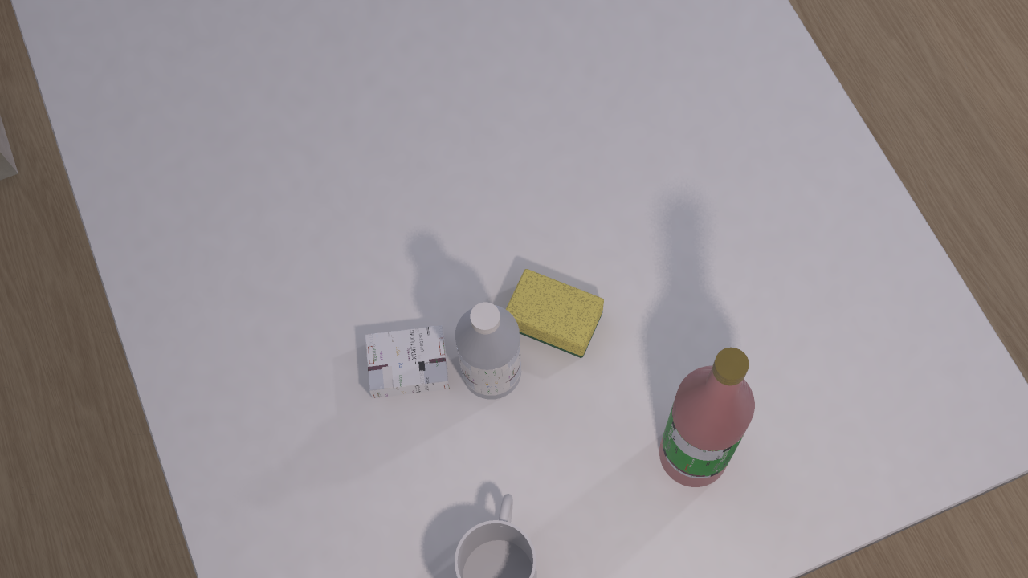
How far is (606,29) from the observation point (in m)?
1.58

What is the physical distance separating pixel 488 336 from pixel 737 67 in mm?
536

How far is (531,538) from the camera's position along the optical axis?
1.33 meters

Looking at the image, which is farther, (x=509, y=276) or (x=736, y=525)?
(x=509, y=276)

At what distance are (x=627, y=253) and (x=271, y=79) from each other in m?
0.51

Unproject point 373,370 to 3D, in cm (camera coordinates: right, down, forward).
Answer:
(-15.7, 9.1, 137.6)

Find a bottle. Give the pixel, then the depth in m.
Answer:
[707,420], 1.158 m

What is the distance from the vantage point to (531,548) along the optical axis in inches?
48.59

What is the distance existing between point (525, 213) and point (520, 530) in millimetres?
409

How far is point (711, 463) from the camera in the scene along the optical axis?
125.4cm

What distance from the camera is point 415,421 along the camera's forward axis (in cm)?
138.3

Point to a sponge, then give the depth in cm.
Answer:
(555,312), 138.7 cm

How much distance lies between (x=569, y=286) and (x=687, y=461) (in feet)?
0.83

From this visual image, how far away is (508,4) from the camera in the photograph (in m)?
1.60

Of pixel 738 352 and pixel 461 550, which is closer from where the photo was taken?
pixel 738 352

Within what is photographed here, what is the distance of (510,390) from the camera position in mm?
1385

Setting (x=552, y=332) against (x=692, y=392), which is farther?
(x=552, y=332)

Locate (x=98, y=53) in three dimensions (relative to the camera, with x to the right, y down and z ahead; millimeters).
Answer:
(-533, -302, 1582)

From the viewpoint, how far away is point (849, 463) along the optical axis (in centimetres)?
135.3
